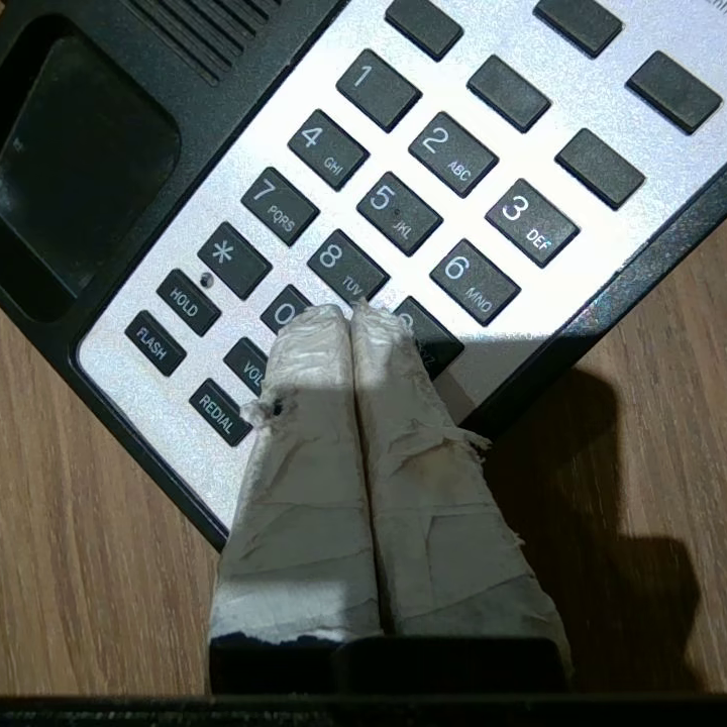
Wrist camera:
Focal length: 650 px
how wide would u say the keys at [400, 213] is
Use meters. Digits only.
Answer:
0.010
